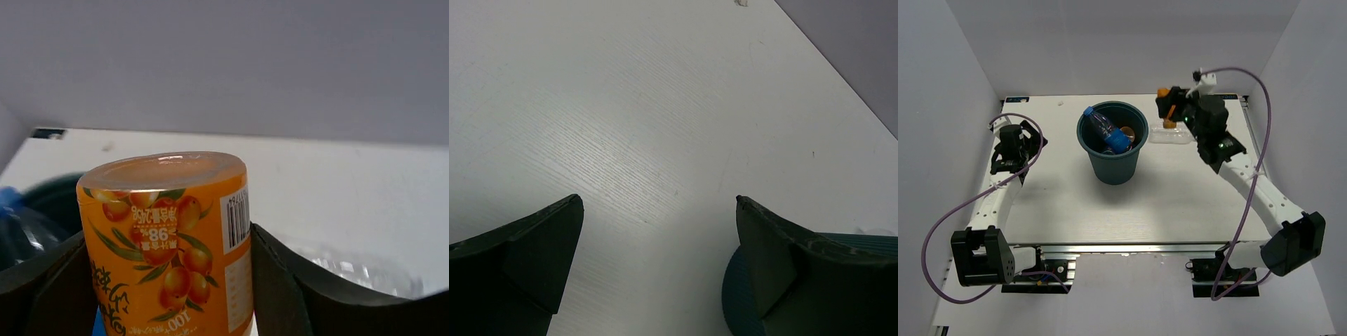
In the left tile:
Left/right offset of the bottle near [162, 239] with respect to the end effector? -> The side-to-side move that centers the gripper on the bottle near [162, 239] is 0.2 centimetres to the left.
